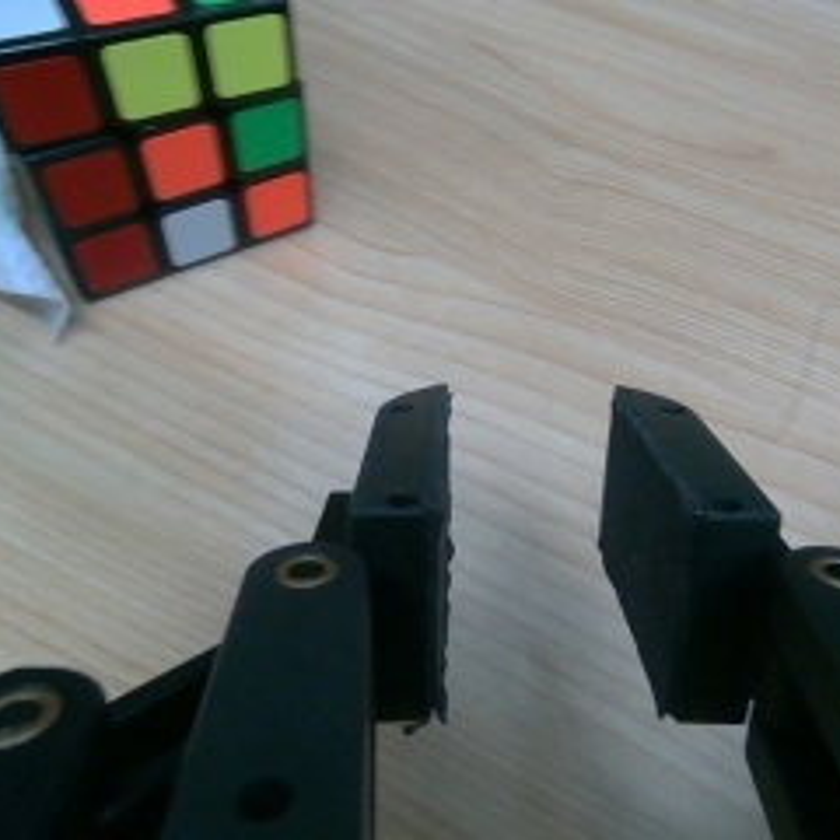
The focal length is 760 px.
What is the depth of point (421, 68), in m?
0.230
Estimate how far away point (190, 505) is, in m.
0.140
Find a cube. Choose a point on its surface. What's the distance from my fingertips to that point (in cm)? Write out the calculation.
Where the fingertips would meet: pixel (514, 463), depth ≈ 11.2 cm
Cube: pixel (138, 89), depth ≈ 13.7 cm
Ahead = object depth − fingertip depth = 13.7 − 11.2 = 2.5 cm
Right of the fingertips ≈ -6.6 cm
Down from the fingertips ≈ -6.6 cm
Total distance = √(ahead² + right² + down²) = √(2.5² + (-6.6)² + (-6.6)²) = 9.7 cm
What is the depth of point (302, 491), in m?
0.143
